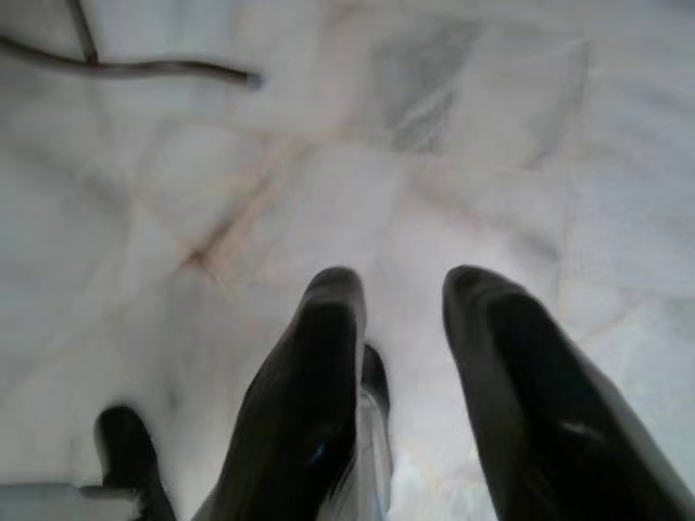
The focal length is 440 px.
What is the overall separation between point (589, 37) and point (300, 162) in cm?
58.7

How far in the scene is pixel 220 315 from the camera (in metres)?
0.661

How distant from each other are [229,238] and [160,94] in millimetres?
341

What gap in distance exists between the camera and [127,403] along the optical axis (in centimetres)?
65.0

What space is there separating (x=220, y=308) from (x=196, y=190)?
8.22 inches

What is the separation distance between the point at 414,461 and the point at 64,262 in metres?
0.674

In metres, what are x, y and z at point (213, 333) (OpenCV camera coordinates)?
(-0.202, 0.124, 0.656)

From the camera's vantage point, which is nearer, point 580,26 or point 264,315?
point 264,315

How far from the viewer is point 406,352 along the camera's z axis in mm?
635

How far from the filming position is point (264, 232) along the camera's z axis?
0.681 m

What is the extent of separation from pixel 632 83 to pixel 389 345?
64.0 centimetres

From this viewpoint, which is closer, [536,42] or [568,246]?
[568,246]

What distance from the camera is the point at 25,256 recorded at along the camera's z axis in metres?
0.787

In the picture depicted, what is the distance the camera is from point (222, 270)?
674 millimetres

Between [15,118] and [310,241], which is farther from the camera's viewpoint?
[15,118]

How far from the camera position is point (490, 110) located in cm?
71.0

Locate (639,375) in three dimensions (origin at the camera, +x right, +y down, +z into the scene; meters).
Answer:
(0.418, 0.176, 0.608)

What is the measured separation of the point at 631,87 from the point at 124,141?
3.036ft

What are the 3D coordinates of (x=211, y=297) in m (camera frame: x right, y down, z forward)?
(-0.208, 0.071, 0.667)

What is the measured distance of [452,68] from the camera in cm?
73.6

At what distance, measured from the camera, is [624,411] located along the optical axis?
0.063 metres
